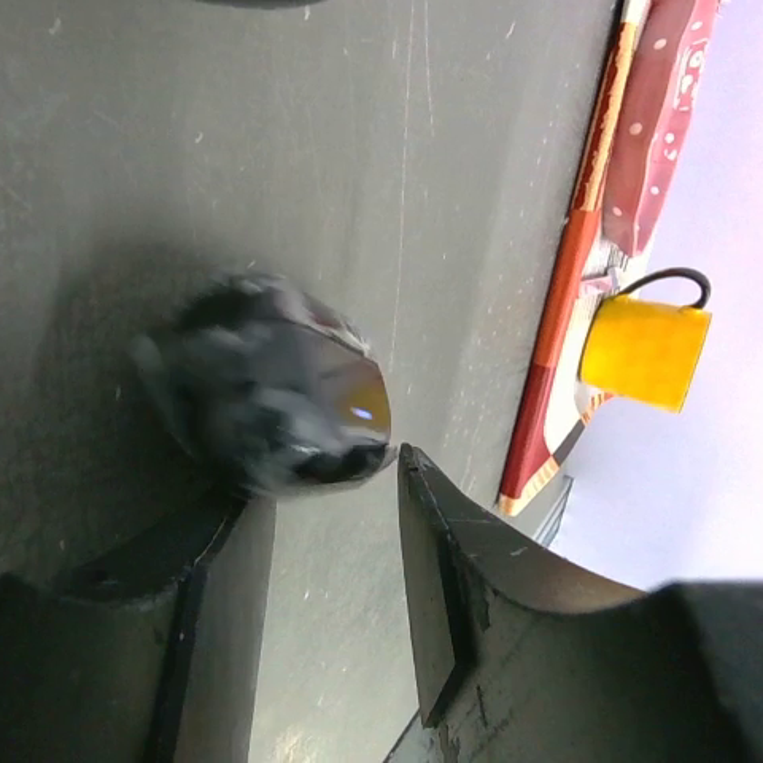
Prompt: is the yellow mug more right than the gripper fingers
(Y/N)
Response: Y

Prompt: Along the gripper's pointing direction, how far is the fingertip plane from the yellow mug? In cm, please. Leave out the unit.
Response: 27.2

